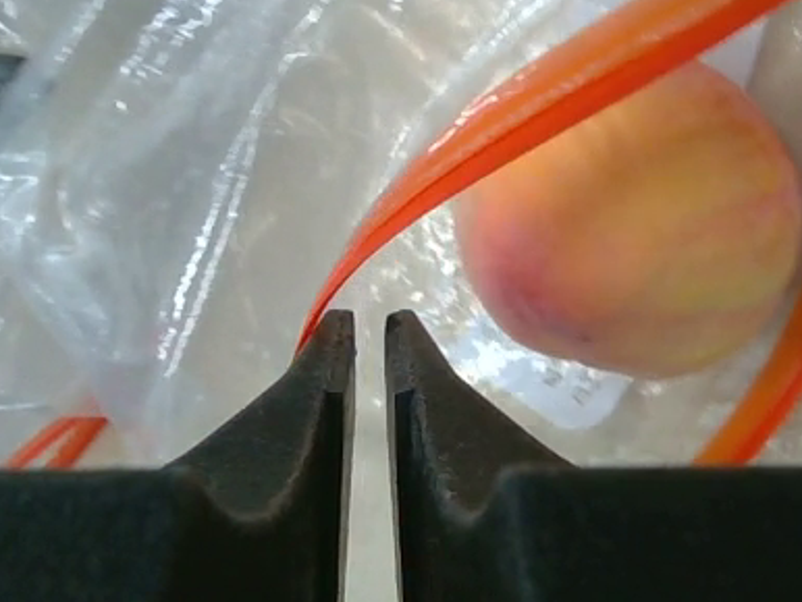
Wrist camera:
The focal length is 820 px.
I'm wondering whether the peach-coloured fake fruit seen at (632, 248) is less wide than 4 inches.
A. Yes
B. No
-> A
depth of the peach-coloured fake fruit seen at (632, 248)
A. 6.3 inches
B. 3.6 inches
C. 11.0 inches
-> A
